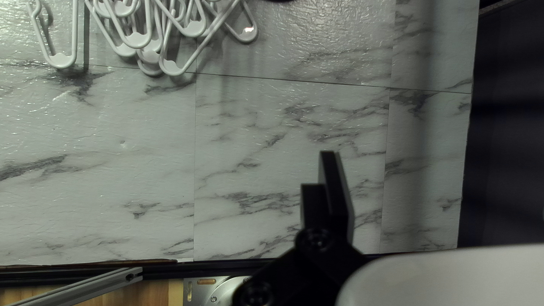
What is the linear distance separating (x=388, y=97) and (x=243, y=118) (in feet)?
0.80

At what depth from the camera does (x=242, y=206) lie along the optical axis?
59.8cm

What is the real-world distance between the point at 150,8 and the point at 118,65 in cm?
8.8

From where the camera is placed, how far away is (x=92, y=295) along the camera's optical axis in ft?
1.62

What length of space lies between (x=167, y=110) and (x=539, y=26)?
2.098 feet

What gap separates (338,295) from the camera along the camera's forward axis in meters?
0.08

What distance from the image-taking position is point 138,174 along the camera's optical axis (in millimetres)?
561

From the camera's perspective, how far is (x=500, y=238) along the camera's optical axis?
75.0 centimetres

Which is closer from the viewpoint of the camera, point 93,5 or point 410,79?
point 93,5

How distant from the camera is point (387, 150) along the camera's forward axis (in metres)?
0.65

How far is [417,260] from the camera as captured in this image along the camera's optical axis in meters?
0.07

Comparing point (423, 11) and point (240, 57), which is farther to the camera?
point (423, 11)

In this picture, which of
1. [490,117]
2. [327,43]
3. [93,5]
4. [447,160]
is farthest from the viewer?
[490,117]

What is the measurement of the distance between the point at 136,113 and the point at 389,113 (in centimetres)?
39.4

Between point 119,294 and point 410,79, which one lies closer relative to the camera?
point 119,294

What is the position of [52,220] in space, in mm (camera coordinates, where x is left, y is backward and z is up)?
(301, -541, -93)

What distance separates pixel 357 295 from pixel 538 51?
77.3 cm

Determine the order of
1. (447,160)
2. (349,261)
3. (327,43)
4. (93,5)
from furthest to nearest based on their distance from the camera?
(447,160)
(327,43)
(93,5)
(349,261)

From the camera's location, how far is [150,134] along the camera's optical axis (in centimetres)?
56.1

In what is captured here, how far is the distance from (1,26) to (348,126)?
19.44 inches

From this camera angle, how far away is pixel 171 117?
566 millimetres

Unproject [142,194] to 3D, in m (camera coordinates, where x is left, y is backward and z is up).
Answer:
(0.186, -0.565, -0.060)

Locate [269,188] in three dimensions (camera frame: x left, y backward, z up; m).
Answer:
(0.003, -0.605, -0.055)
